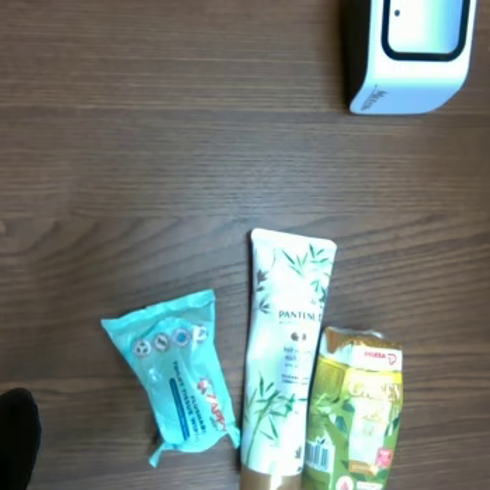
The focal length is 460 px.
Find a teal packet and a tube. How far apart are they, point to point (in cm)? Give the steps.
Teal packet: at (163, 336), depth ~ 34.2 cm
Tube: at (291, 257), depth ~ 37.4 cm
Offset across the image ~ 11.4 cm
Depth offset = 37.4 - 34.2 = 3.2 cm
Straight-line distance = sqrt(offset across the image**2 + depth offset**2) = sqrt(11.4**2 + 3.2**2) = 11.8 cm
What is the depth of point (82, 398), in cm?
35.5
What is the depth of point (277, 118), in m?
0.40
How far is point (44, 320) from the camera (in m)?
0.35
